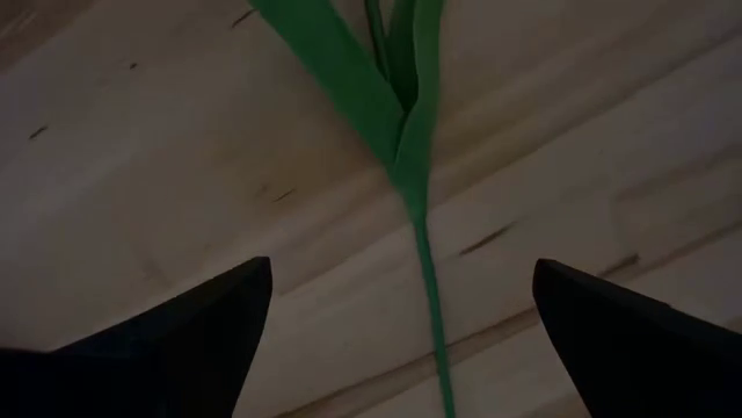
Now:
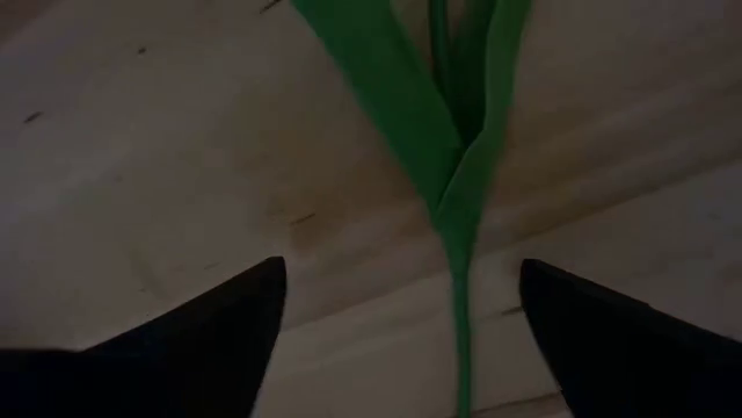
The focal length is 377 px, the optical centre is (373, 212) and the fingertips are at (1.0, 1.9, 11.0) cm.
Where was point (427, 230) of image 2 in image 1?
[387, 191]
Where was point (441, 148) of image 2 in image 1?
[389, 120]
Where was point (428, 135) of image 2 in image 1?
[378, 111]
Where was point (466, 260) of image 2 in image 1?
[423, 210]
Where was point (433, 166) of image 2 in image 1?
[385, 136]
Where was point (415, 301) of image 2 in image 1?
[386, 253]
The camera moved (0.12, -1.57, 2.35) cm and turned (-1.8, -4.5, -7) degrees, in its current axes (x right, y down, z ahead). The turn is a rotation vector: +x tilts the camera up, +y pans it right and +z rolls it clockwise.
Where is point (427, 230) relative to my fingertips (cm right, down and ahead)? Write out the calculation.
In image 1: (387, 191)
Lens distortion: small
With the camera's turn undone = (387, 191) rotated by (1.8, 4.5, 7) degrees = (420, 183)
Shift in y = 183 - 230 = -47 px
Pixels from centre = 183 - 212 = -29 px
Depth = (focal length · move down - pixels from centre · move ahead) / shift = (377 · (-1.57) - (-29) · 2.35) / (-47) = (-591.89 - (-68.15)) / (-47) = -523.74 / (-47) = 11.1 cm
Right of the camera = (x - centre x) · depth / focal length = (427 - 373) · 11.1 / 377 = 1.6 cm
Down from the camera = (y - centre y) · depth / focal length = (230 - 212) · 11.1 / 377 = 0.5 cm
Offset = (right, down, depth) - fingertips = (1.6, 0.5, 11.1) - (1.0, 1.9, 11.0) = (0.6, -1.4, 0.1) cm
Between the fingers? maybe
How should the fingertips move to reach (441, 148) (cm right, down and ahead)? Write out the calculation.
In image 1: (389, 120)
Lens distortion: small
With the camera's turn undone = (389, 120) rotated by (1.8, 4.5, 7) degrees = (431, 111)
Shift in y = 111 - 148 = -37 px
Pixels from centre = 111 - 212 = -101 px
Depth = (focal length · move down - pixels from centre · move ahead) / shift = (377 · (-1.57) - (-101) · 2.35) / (-37) = (-591.89 - (-237.35)) / (-37) = -354.54 / (-37) = 9.6 cm
Right of the camera = (x - centre x) · depth / focal length = (441 - 373) · 9.6 / 377 = 1.7 cm
Down from the camera = (y - centre y) · depth / focal length = (148 - 212) · 9.6 / 377 = -1.6 cm
Offset = (right, down, depth) - fingertips = (1.7, -1.6, 9.6) - (1.0, 1.9, 11.0) = (0.7, -3.5, -1.4) cm
Between the fingers? no
